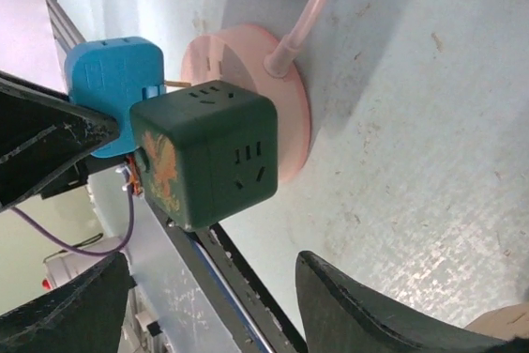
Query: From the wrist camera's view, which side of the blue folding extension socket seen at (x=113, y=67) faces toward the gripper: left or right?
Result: Right.
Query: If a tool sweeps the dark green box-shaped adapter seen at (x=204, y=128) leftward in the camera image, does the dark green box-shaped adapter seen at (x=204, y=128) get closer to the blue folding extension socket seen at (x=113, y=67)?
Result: Yes.
